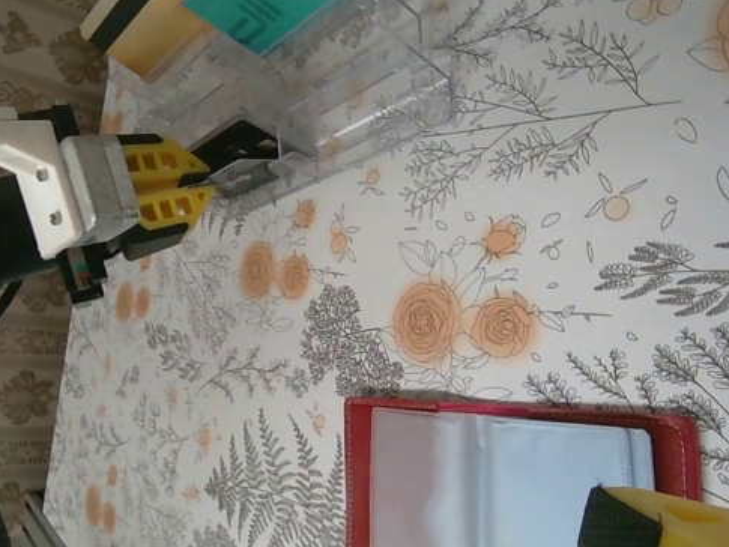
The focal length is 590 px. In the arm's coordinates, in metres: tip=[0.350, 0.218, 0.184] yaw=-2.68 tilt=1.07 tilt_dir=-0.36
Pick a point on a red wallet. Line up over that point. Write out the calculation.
Red wallet: pixel (510, 499)
Going straight down, the gripper lands at: (676, 475)
Error right in the image ≈ -0.060 m
Error up in the image ≈ -0.010 m
Image right, in the arm's axes = (cos(yaw), sin(yaw)) = (cos(-2.68), sin(-2.68)) = (-0.895, -0.445)
Image up, in the arm's axes = (-sin(yaw), cos(yaw)) = (0.445, -0.895)
Move = error right · image right + error up · image up = -0.060 · (-0.895, -0.445) + (-0.010) · (0.445, -0.895) = (0.049, 0.036) m
Goal = tip + move = (0.350, 0.218) + (0.049, 0.036) = (0.399, 0.254) m
Length of the move = √(0.049² + 0.036²) = 0.061 m
Lined up already (within 0.02 m)? 0.061 ≥ 0.02, so no
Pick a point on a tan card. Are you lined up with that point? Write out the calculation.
Tan card: pixel (142, 11)
Going straight down, the gripper lands at: (676, 475)
Error right in the image ≈ -0.199 m
Error up in the image ≈ 0.261 m
Image right, in the arm's axes = (cos(yaw), sin(yaw)) = (cos(-2.68), sin(-2.68)) = (-0.895, -0.445)
Image up, in the arm's axes = (-sin(yaw), cos(yaw)) = (0.445, -0.895)
Move = error right · image right + error up · image up = -0.199 · (-0.895, -0.445) + 0.261 · (0.445, -0.895) = (0.294, -0.145) m
Goal = tip + move = (0.350, 0.218) + (0.294, -0.145) = (0.644, 0.073) m
Length of the move = √(0.294² + (-0.145)²) = 0.328 m
Lined up (within 0.02 m)? 0.328 ≥ 0.02, so no
